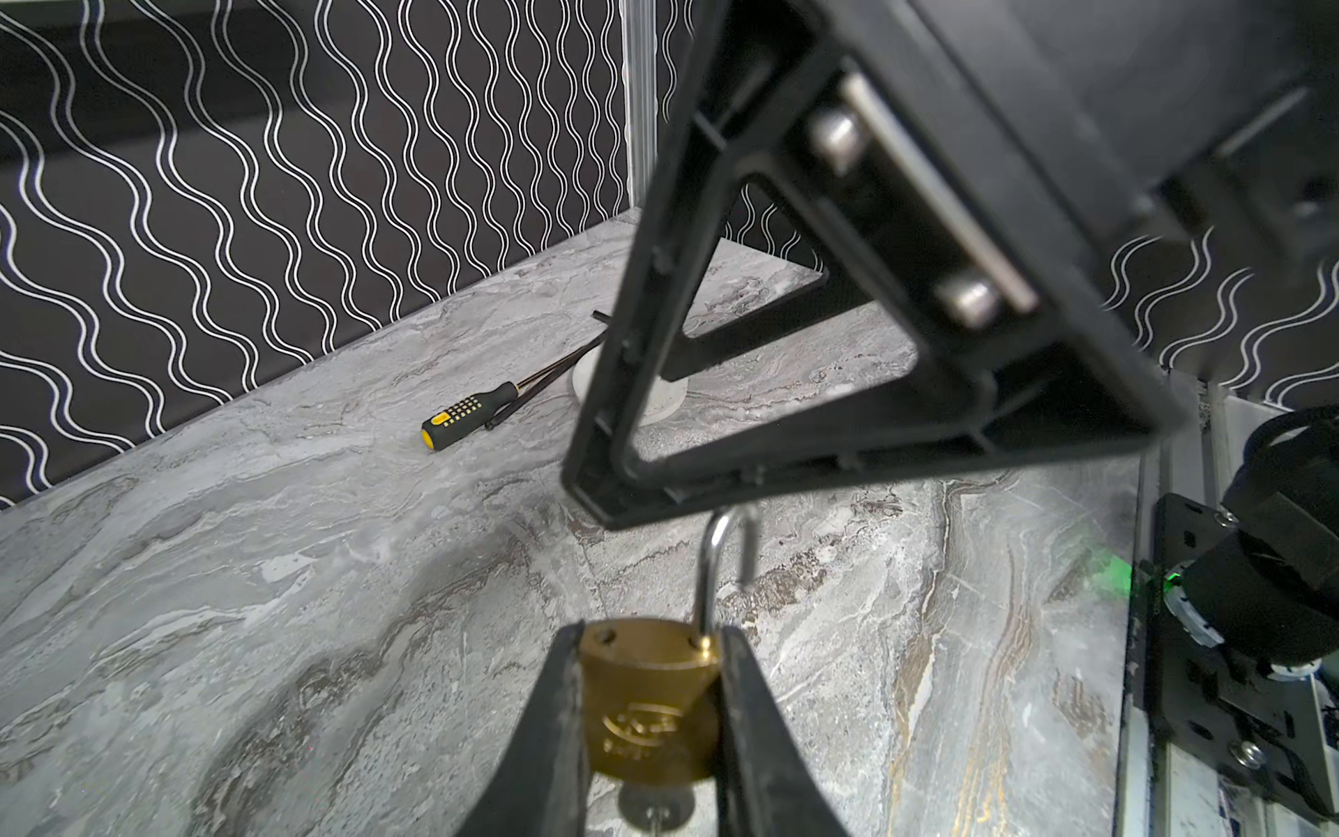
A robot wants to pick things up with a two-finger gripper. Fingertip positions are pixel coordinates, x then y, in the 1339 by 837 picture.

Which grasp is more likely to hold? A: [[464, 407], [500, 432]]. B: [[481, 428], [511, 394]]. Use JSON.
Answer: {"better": "A", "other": "too_narrow"}

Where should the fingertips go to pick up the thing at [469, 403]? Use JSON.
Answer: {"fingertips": [[489, 386], [517, 431]]}

